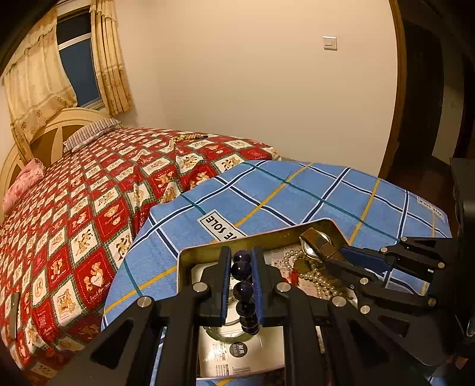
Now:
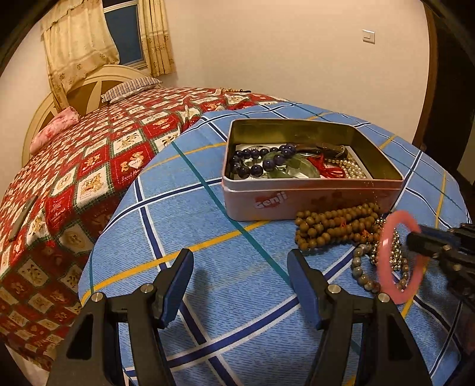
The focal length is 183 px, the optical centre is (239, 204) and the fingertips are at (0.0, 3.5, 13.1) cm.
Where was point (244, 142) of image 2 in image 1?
[200, 262]
